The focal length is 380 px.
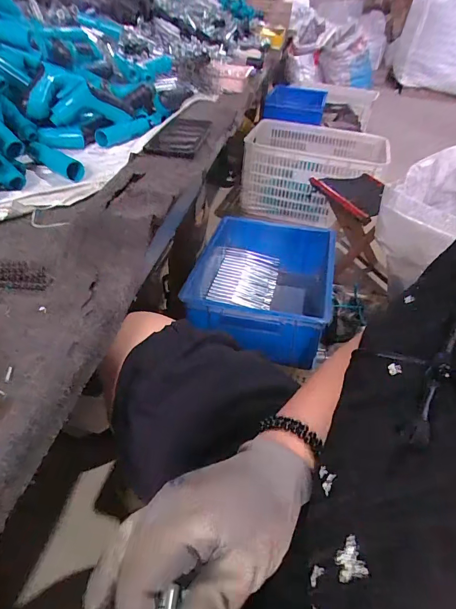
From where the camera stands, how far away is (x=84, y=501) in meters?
0.75

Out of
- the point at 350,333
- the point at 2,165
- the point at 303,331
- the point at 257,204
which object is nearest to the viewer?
the point at 2,165

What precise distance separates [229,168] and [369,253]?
106.8cm

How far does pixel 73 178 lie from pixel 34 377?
1.203 feet

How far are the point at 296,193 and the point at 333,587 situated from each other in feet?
5.37

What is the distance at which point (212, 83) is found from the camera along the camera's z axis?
116.4cm

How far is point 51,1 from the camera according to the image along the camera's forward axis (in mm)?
1012

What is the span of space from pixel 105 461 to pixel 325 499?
719mm

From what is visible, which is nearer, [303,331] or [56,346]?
[56,346]

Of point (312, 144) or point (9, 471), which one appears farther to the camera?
point (312, 144)

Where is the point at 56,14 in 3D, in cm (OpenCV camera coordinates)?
(-47.2, -79.6, 103.7)

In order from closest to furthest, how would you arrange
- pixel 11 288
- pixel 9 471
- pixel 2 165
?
pixel 9 471 < pixel 11 288 < pixel 2 165

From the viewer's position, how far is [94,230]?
0.41m

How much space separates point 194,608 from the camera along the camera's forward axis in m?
0.18

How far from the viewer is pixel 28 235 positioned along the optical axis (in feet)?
1.45

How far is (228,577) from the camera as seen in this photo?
0.629ft

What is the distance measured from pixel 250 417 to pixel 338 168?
1379 millimetres

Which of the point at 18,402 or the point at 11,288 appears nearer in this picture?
the point at 18,402

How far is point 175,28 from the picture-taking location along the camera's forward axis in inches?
59.42

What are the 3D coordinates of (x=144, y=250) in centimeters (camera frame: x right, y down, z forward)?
(-9.0, -5.8, 40.5)

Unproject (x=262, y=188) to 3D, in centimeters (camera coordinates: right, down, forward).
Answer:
(16.3, -54.6, 177.9)

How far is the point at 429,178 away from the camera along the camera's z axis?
0.71m

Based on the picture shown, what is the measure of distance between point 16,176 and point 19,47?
1.057ft
